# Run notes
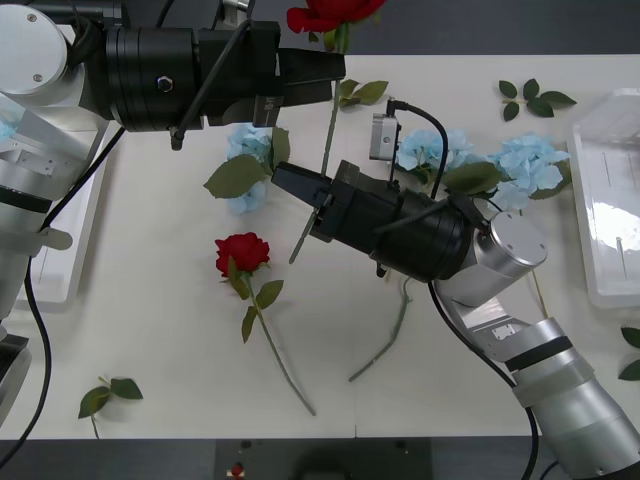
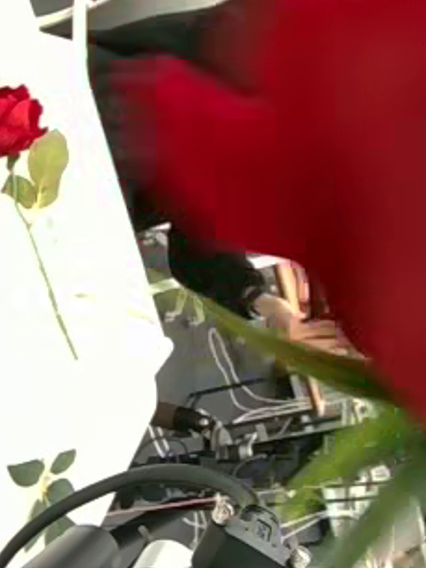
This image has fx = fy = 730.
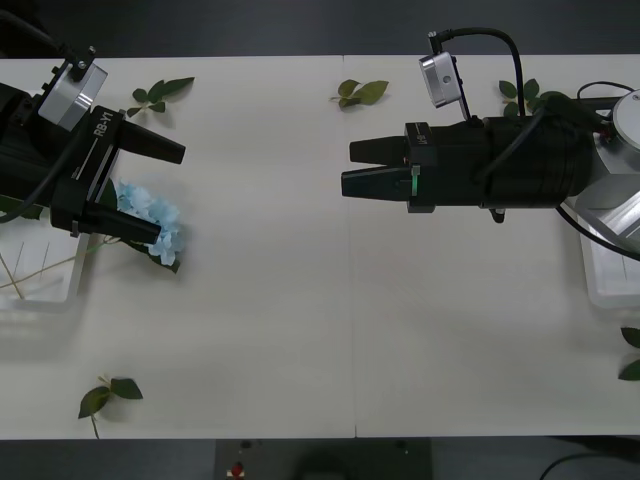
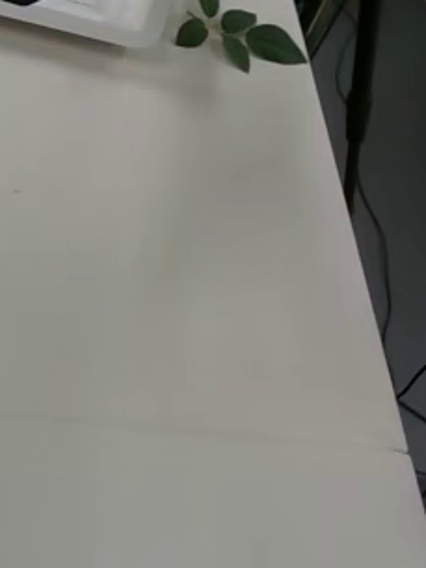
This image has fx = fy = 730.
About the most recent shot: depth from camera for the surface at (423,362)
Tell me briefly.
Close to 1.632 meters.
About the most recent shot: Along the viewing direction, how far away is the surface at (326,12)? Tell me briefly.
The depth is 1.162 meters.
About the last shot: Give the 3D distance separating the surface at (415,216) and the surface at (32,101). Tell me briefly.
Looks like 1.471 meters.
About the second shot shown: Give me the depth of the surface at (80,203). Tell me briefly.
Estimated at 0.821 meters.
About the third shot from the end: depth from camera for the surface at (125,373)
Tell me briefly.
Somewhere near 0.893 meters.
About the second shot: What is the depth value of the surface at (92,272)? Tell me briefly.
Around 0.836 meters.
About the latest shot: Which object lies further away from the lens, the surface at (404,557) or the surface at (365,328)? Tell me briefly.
The surface at (365,328) is the more distant one.
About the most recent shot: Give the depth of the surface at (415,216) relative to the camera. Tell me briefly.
Maybe 1.934 meters.
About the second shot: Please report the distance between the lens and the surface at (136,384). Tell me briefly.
About 1.055 meters.
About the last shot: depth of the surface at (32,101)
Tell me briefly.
Looks like 0.636 meters.
